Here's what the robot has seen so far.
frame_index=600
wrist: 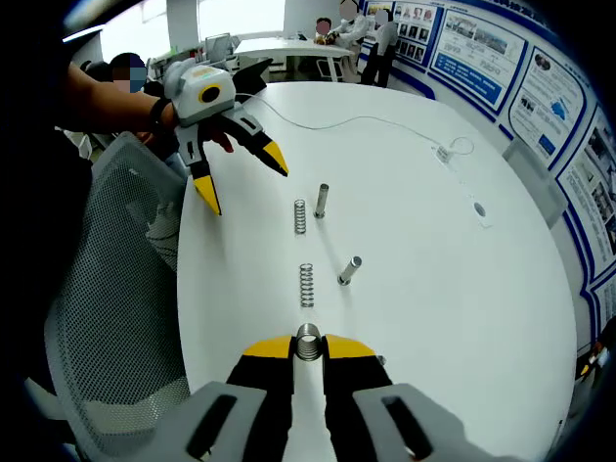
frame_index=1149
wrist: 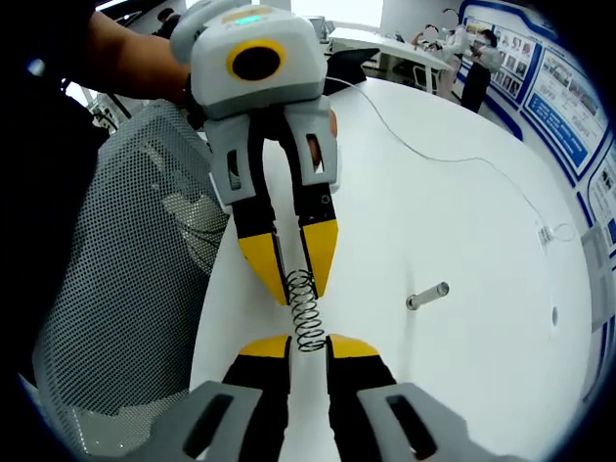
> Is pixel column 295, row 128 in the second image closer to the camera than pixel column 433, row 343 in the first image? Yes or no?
yes
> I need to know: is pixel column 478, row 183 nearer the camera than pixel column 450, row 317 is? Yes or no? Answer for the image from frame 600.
no
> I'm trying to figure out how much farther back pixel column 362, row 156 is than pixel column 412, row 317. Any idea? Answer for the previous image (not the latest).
6.4 inches
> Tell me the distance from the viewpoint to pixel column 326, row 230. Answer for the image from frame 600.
11.4 inches
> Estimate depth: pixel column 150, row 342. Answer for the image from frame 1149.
5.6 inches
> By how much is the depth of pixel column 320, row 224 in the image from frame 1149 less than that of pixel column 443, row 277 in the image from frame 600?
5.6 inches
